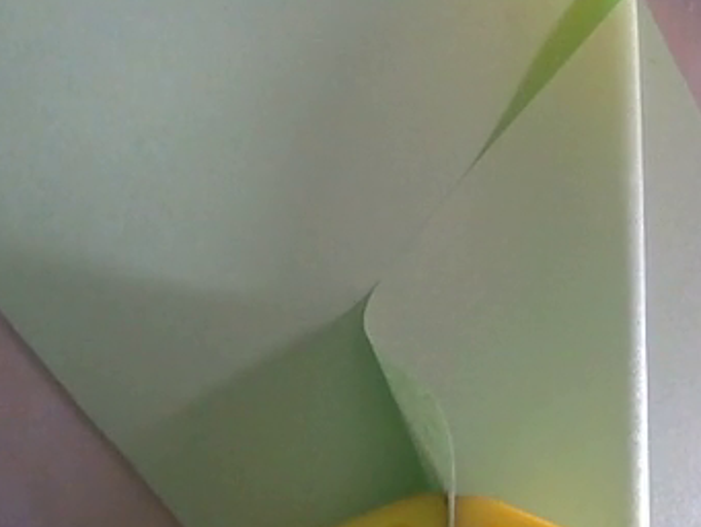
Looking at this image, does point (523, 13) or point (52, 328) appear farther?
point (523, 13)

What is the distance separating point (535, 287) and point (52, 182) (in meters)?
0.06

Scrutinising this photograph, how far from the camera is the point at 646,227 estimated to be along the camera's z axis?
11.6cm

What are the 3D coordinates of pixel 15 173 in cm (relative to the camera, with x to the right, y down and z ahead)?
(-3.1, -0.8, 7.8)

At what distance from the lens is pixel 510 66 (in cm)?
10.6

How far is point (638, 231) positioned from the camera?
11.5cm

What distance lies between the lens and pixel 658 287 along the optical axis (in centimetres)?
11.7

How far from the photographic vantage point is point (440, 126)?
0.10 metres

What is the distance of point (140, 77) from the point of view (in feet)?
0.28

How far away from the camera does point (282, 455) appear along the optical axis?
90 mm

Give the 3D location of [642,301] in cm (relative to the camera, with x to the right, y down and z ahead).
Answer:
(4.3, 0.6, 11.5)

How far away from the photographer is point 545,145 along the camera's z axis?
0.354 feet

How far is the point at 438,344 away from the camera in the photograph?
0.324ft

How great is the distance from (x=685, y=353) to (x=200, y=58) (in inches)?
3.24

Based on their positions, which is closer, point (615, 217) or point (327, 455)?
point (327, 455)

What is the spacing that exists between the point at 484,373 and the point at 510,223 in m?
0.02

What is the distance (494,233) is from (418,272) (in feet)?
0.04

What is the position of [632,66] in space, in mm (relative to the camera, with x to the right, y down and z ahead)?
(42, -29, 116)

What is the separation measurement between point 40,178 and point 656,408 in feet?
0.29
